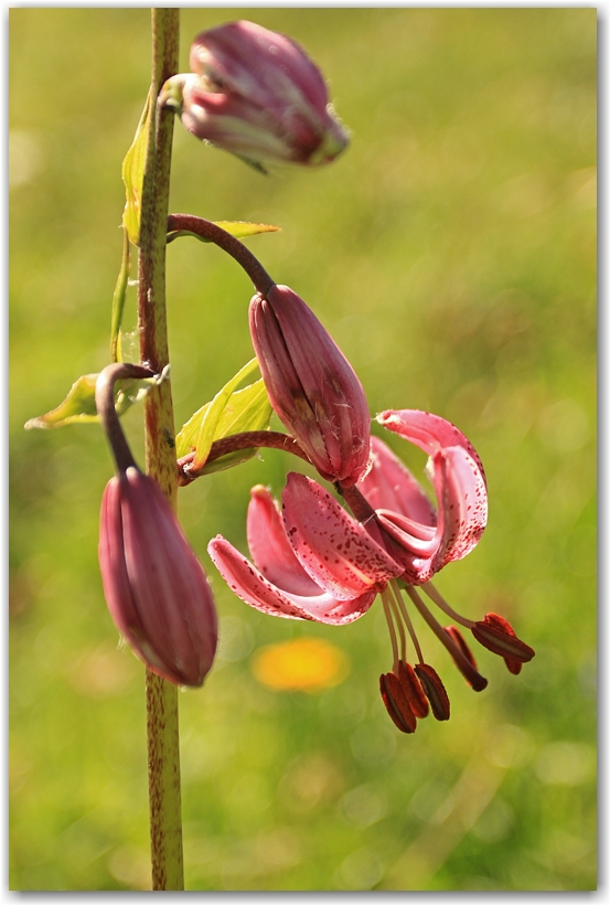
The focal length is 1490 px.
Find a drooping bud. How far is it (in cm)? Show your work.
Location: (150, 561)
Opposite edges: (104, 369), (183, 684)
Size in pixels = √((183 − 104)² + (684 − 369)²) = 325 px
Actual size ≈ 4.2 cm
Distance = focal length × actual size / size in pixels = 1490 × 4.2 / 325 = 19.3 cm
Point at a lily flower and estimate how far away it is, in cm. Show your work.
Location: (378, 561)
Opposite edges: (255, 488), (520, 667)
Size in pixels = √((520 − 255)² + (667 − 488)²) = 320 px
Actual size ≈ 5.1 cm
Distance = focal length × actual size / size in pixels = 1490 × 5.1 / 320 = 23.7 cm
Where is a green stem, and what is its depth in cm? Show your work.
Location: (158, 451)
Opposite edges: (158, 8), (164, 888)
Size in pixels = √((164 − 158)² + (888 − 8)²) = 880 px
Actual size ≈ 12.6 cm
Distance = focal length × actual size / size in pixels = 1490 × 12.6 / 880 = 21.3 cm
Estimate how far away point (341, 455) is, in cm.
21.4
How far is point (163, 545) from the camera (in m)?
0.19
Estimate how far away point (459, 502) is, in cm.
22.7
